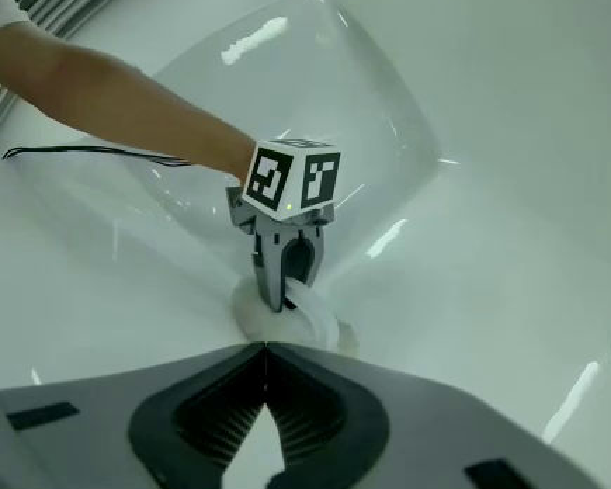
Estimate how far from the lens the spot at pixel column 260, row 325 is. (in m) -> 0.242
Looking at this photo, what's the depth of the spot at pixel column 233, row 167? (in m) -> 0.228
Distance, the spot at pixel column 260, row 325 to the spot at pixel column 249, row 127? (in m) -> 0.345
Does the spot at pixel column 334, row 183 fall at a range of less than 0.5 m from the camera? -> Yes.
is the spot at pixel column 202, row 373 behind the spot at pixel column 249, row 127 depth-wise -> No.
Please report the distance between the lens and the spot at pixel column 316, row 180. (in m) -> 0.198
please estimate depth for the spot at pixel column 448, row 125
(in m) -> 0.359
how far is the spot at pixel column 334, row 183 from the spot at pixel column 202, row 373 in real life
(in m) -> 0.199
